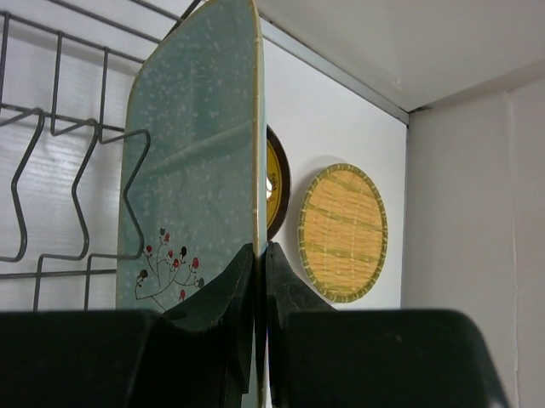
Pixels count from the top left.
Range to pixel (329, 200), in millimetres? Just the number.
428

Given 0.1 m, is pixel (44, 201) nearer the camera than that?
nope

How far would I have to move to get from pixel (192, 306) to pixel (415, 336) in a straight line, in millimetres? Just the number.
59

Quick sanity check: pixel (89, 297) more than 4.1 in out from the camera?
yep

